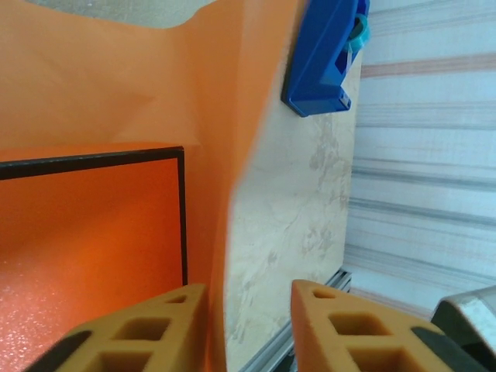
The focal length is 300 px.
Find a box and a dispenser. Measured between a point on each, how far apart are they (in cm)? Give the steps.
Box: pixel (86, 233), depth: about 11.2 cm
Dispenser: pixel (322, 54), depth: about 33.7 cm
Difference in the image plane: about 21.9 cm
Depth difference = 33.7 - 11.2 = 22.5 cm
Total distance = sqrt(difference in the image plane^2 + depth difference^2) = sqrt(21.9^2 + 22.5^2) = 31.4 cm
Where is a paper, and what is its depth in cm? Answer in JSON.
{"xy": [117, 77], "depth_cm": 18.9}
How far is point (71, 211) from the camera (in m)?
0.11
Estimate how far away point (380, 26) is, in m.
0.63
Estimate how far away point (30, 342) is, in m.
0.10
